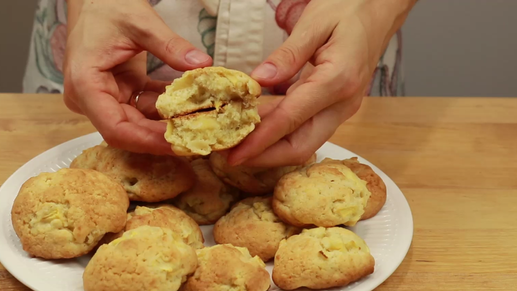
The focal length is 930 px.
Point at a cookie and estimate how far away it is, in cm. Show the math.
Location: (139, 172)
Opposite edges: (76, 157), (192, 185)
Span in pixels = √((192 − 76)² + (185 − 157)²) = 119 px
Physical span ≈ 8.0 cm
Depth = focal length × physical span ÷ span in pixels = 930 × 8.0 ÷ 119 = 62.5 cm
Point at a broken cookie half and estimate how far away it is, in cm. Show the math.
Location: (208, 110)
Opposite edges: (167, 127), (260, 89)
Span in pixels = √((260 − 167)² + (127 − 89)²) = 100 px
Physical span ≈ 6.3 cm
Depth = focal length × physical span ÷ span in pixels = 930 × 6.3 ÷ 100 = 58.6 cm
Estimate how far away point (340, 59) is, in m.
0.604
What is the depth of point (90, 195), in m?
0.577
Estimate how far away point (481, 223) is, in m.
0.667
